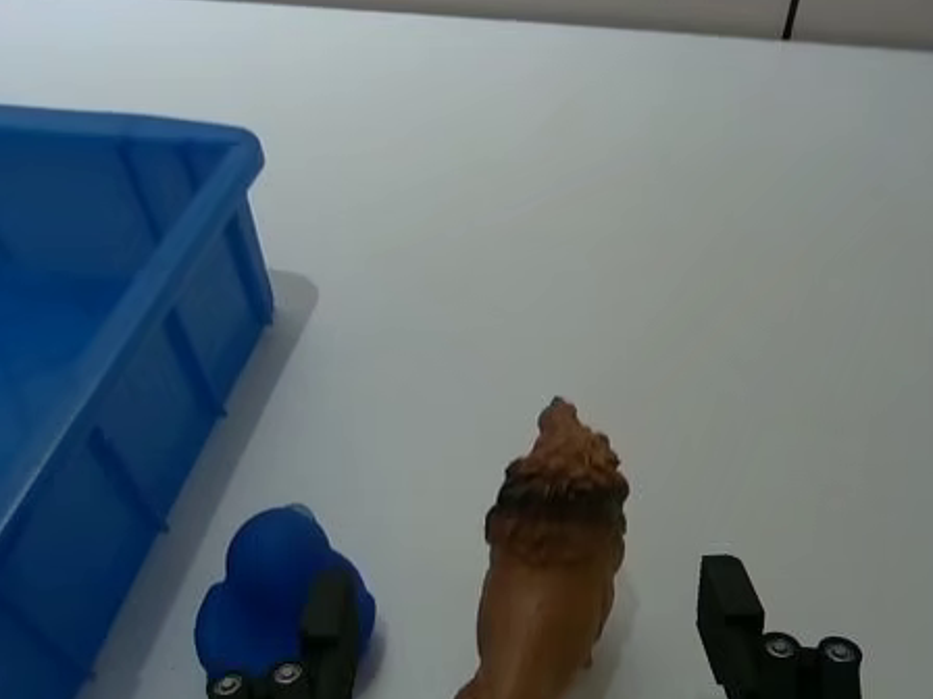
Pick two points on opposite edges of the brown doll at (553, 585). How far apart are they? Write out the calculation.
Physical size ~ 3.1 cm
Edges: (486, 574), (613, 596)
Size in pixels = sqrt((613 - 486)**2 + (596 - 574)**2) = 129 px
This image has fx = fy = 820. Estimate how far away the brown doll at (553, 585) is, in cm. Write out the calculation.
Distance = focal length * physical size / size in pixels = 820 * 3.1 / 129 = 19.7 cm
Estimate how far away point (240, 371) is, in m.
0.302
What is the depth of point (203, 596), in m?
0.245
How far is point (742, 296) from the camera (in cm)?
33.2
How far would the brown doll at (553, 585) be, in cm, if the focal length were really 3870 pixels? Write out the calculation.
Distance = focal length * physical size / size in pixels = 3870 * 3.1 / 129 = 93.0 cm
